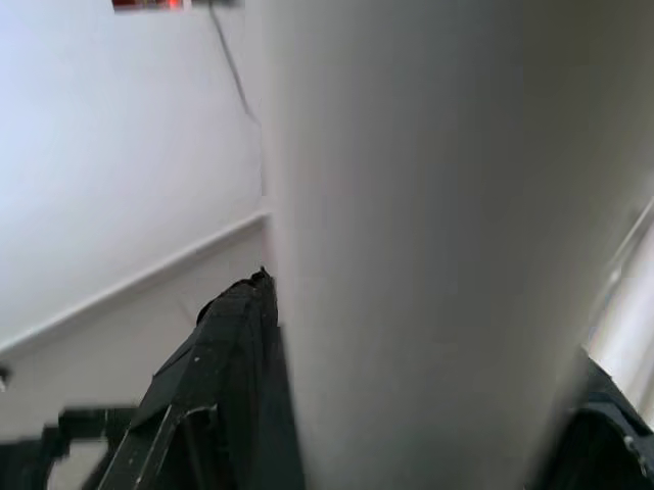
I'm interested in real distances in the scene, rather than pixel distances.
[request] What's the spatial distance between pixel (310, 454) and pixel (590, 145)? Reply in plain English.
[reply] Around 6.7 cm.
[request] So how far away from us is pixel (198, 346) in this picture? Reply in plain English.
[reply] It's roughly 7.3 cm from the lens.
[request] Tell me how far into the scene pixel (406, 201) sits, measured from the camera. Reply in plain English.
[reply] I'd estimate 5.3 cm.
[request] Report the point-to-point distance between pixel (198, 346) and pixel (441, 183). Reply in plain English.
[reply] About 5.0 cm, straight-line.
